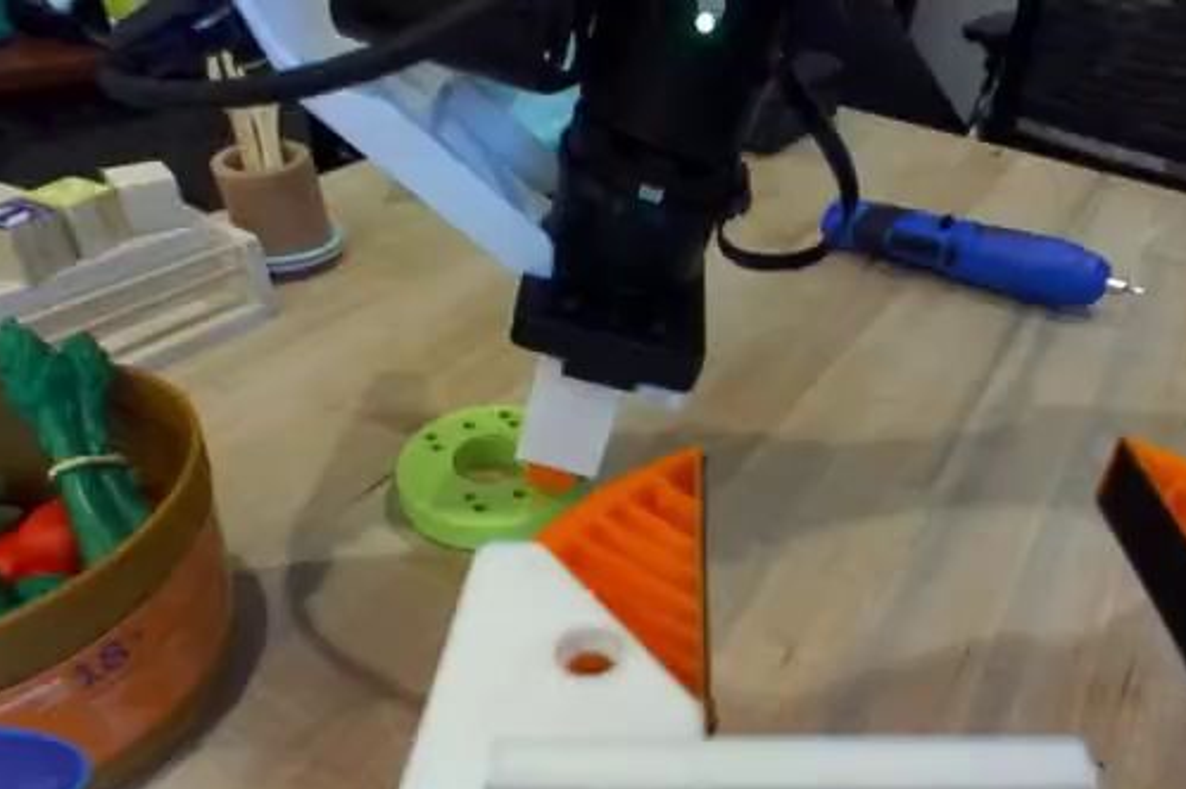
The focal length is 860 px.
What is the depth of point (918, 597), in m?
0.388
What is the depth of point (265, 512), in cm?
39.6
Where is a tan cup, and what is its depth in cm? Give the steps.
Pixel: (272, 198)
Endpoints: (230, 210), (319, 185)
Apparent size = √((319 − 230)² + (210 − 185)²) = 92 px
Actual size ≈ 5.5 cm
Distance = focal length × actual size ÷ apparent size = 860 × 5.5 ÷ 92 = 51.4 cm
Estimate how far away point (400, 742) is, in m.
0.311
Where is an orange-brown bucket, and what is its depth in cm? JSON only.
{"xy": [77, 680], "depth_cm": 24.6}
